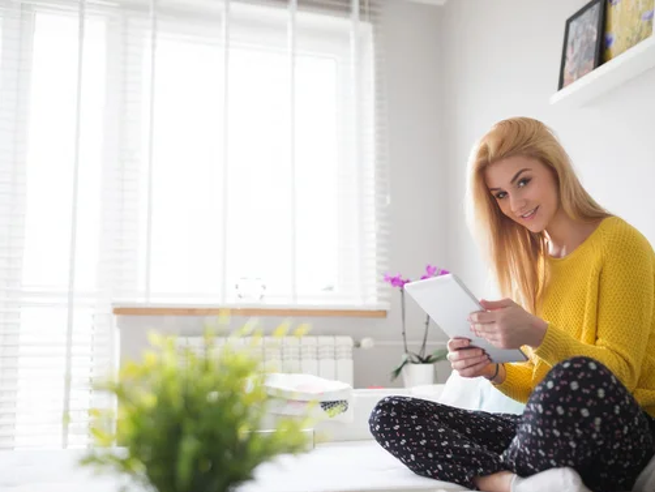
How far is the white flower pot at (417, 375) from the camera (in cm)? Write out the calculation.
Opposite edges: (400, 374), (435, 374)
Real size ≈ 14.7 cm
Apparent size = 435 − 400 = 35 px
Focal length ≈ 730 px
Distance from the camera = focal length × real size / apparent size = 730 × 14.7 / 35 = 306.6 cm
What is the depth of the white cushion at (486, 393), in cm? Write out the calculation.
Opposite edges: (443, 386), (524, 406)
Real size ≈ 22.9 cm
Apparent size = √((524 − 443)² + (406 − 386)²) = 83 px
Distance from the camera = focal length × real size / apparent size = 730 × 22.9 / 83 = 201.4 cm
